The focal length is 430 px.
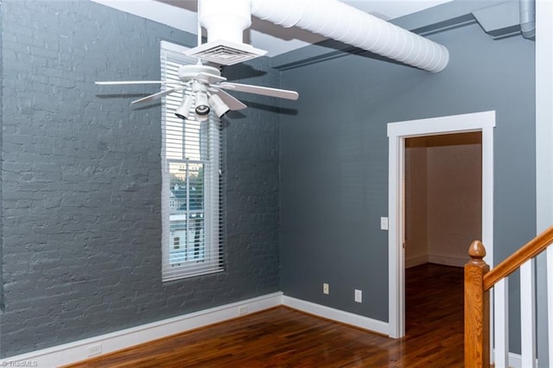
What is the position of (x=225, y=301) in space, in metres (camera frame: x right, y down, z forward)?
(-0.55, 1.29, 4.74)

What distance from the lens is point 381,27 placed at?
126 inches

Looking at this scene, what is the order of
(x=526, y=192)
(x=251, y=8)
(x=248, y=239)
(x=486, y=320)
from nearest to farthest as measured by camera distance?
(x=486, y=320) → (x=251, y=8) → (x=526, y=192) → (x=248, y=239)

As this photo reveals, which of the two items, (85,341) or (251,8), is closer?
(251,8)

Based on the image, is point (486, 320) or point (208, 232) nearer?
point (486, 320)

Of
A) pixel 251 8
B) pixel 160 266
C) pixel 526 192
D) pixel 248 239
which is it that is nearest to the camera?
pixel 251 8

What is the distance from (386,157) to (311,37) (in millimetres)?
1499

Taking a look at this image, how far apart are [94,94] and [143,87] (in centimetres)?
47

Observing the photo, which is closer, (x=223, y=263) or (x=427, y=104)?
(x=427, y=104)

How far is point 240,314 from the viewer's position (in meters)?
4.83

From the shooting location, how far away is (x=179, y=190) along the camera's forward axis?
172 inches

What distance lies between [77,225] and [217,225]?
4.88ft

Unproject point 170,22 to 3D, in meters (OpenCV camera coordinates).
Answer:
(-1.03, -1.57, 4.23)

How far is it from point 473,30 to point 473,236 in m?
4.94

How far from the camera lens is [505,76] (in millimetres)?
3539

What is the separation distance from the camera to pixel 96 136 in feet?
12.3

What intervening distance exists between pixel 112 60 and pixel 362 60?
2456mm

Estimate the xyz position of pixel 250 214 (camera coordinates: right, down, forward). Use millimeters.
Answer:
(-303, 353, 4988)

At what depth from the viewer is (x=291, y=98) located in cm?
308

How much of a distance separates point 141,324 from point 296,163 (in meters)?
2.44

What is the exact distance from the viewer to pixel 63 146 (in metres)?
3.55

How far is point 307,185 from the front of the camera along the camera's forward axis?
507 centimetres

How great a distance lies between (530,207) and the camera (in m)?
3.40
